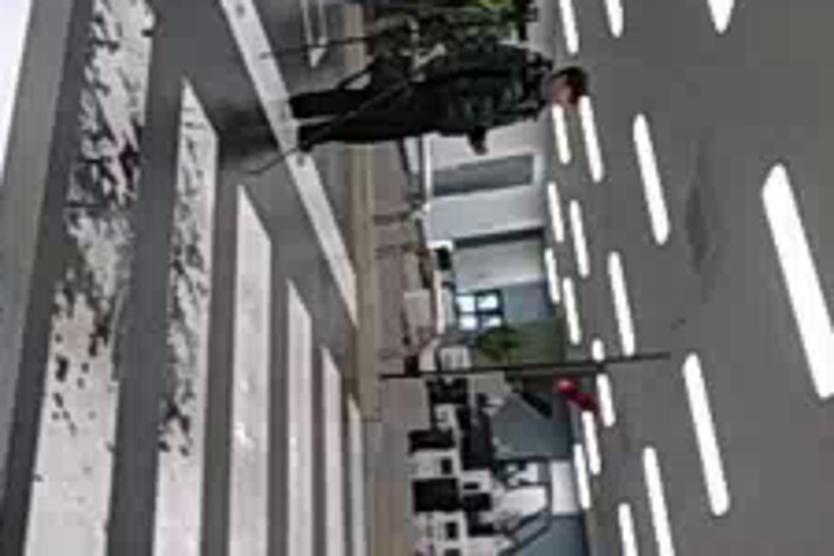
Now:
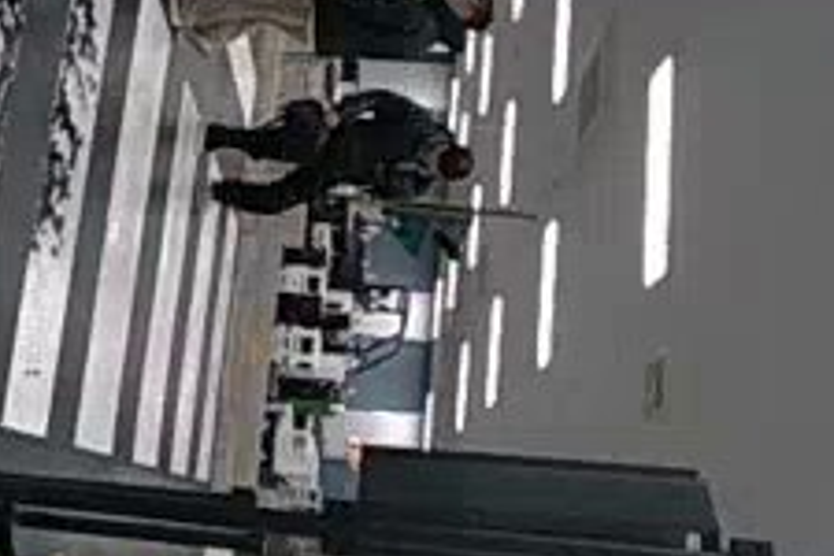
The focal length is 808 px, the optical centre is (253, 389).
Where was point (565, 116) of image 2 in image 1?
[674, 254]
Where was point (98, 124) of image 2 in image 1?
[212, 325]
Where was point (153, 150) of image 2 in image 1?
[268, 345]
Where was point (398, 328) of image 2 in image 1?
[544, 501]
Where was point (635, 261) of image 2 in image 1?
[801, 377]
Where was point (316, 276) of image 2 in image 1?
[448, 457]
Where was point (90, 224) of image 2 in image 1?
[217, 424]
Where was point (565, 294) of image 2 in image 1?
[726, 430]
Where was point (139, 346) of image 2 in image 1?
[279, 545]
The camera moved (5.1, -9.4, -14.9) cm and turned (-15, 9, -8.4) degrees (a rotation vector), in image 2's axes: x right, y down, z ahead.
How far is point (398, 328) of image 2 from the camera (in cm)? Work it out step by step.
Same point in image 1: (544, 501)
Lens distortion: small
With the camera's turn undone = (544, 501) rotated by (15, -9, 8.4) degrees = (402, 319)
Shift in y = 319 - 328 = -9 px, too small to triangulate
Estimated depth ≈ 1155.7 cm
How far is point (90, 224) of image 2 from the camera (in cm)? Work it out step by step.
Same point in image 1: (217, 424)
Lens distortion: small
With the camera's turn undone = (217, 424) rotated by (15, -9, 8.4) degrees = (96, 193)
Shift in y = 193 - 224 = -31 px
Pixels from centre = 193 - 389 = -196 px
Depth = (focal length * move down - pixels from centre * move ahead) / shift = (808 * (-9.4) - (-196) * (-14.9)) / (-31) = (-7595.2 - 2920.4) / (-31) = -10515.6 / (-31) = 339.2 cm
